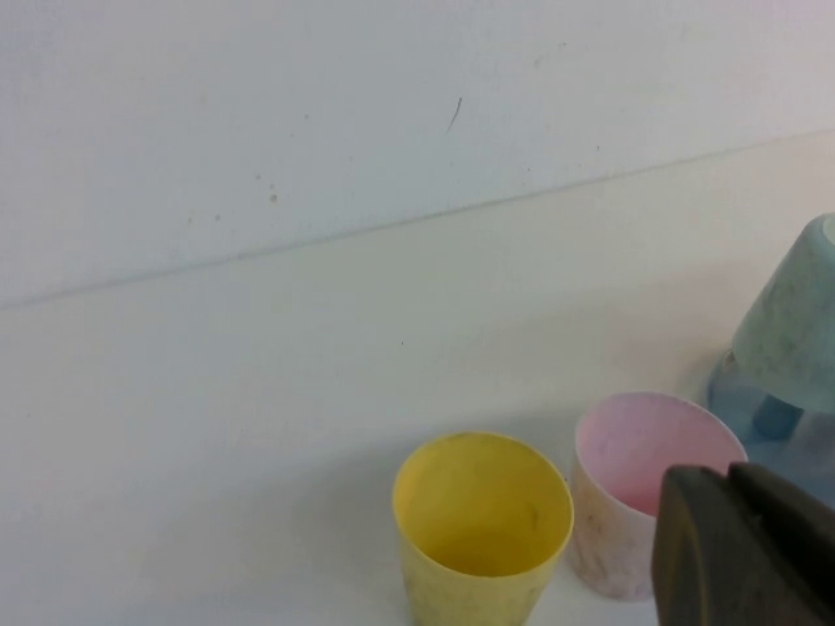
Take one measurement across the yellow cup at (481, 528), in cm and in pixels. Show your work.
Real size ≈ 8.3 cm
Edge pixels: (398, 528), (572, 528)
Size in the image = 572 - 398 = 174 px
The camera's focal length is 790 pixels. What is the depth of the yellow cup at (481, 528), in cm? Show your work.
Depth = focal length · real size / size in the image = 790 · 8.3 / 174 = 37.7 cm
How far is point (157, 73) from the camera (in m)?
0.51
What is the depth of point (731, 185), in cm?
75.4
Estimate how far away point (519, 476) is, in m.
0.38
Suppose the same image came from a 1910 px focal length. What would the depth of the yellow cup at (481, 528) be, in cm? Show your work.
Depth = focal length · real size / size in the image = 1910 · 8.3 / 174 = 91.1 cm
